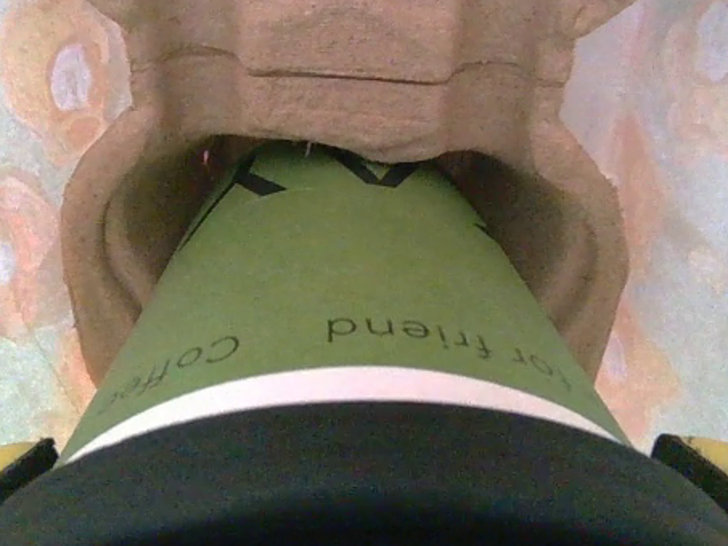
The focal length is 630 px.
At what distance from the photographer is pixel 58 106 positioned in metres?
0.151

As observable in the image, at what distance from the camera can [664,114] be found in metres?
0.145

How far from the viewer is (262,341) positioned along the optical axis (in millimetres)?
70

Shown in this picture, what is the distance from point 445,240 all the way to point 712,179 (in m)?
0.097

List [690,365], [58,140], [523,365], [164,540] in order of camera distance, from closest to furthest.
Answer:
[164,540] → [523,365] → [58,140] → [690,365]

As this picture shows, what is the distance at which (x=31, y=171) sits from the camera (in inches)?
6.39

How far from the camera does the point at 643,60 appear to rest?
0.138 metres

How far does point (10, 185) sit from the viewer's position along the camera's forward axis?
16.5 centimetres

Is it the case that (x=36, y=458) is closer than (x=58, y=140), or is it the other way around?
(x=36, y=458)

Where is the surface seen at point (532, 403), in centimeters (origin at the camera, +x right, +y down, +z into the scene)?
(1.8, 1.4, 6.8)

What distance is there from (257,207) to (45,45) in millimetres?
84

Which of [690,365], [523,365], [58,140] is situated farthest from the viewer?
[690,365]

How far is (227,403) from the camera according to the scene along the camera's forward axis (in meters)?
0.063

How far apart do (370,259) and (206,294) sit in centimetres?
2.2

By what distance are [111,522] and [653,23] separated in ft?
0.451

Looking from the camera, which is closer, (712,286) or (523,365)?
(523,365)

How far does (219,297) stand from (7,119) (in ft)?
0.364

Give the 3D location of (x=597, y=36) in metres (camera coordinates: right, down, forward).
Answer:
(0.051, -0.052, 0.136)

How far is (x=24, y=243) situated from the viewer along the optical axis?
17.6 cm

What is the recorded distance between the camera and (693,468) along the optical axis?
0.275 feet

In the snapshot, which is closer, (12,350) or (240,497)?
(240,497)

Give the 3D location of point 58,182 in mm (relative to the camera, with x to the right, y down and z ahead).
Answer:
(-81, -24, 164)

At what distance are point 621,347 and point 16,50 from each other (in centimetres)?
18.0
